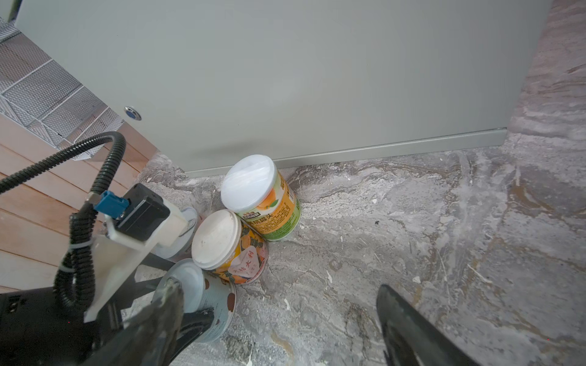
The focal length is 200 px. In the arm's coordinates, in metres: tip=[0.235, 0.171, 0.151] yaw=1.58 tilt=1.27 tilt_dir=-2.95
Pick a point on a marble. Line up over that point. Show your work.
Marble: pixel (462, 226)
Where the gripper would land: (351, 337)
Error right in the picture ≈ 0.123 m
Error up in the picture ≈ 0.072 m
Picture right, in the arm's axes = (cos(yaw), sin(yaw)) = (cos(1.58), sin(1.58)) = (-0.009, 1.000)
Picture up, in the arm's axes = (-sin(yaw), cos(yaw)) = (-1.000, -0.009)
Move = error right * picture right + error up * picture up = 0.123 * (-0.009, 1.000) + 0.072 * (-1.000, -0.009) = (-0.073, 0.122) m
New position = tip + move = (0.235, 0.171) + (-0.073, 0.122) = (0.162, 0.293) m
Distance to move = sqrt((-0.073)^2 + 0.122^2) = 0.142 m
Lined up already (within 0.02 m)? 0.142 >= 0.02, so no
